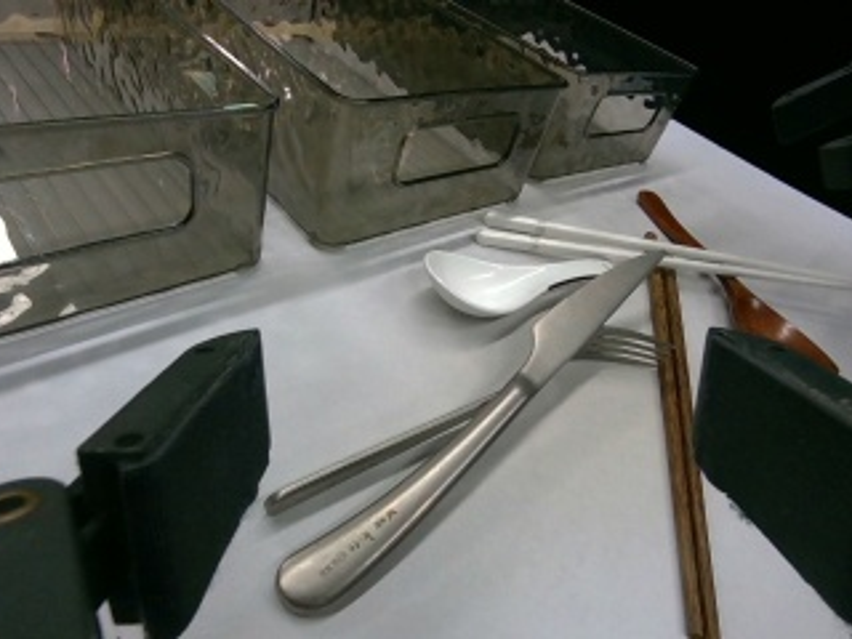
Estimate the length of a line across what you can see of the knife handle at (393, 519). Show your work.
Physical span ~ 8.6 cm
Edge pixels: (286, 606), (496, 438)
Apparent span = sqrt((496 - 286)**2 + (606 - 438)**2) = 269 px
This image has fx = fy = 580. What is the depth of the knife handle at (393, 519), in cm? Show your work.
Depth = focal length * physical span / apparent span = 580 * 8.6 / 269 = 18.5 cm
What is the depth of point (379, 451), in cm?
19.9
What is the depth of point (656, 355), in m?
0.284
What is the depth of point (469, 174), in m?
0.311
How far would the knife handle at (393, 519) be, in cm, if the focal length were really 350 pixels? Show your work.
Depth = focal length * physical span / apparent span = 350 * 8.6 / 269 = 11.2 cm
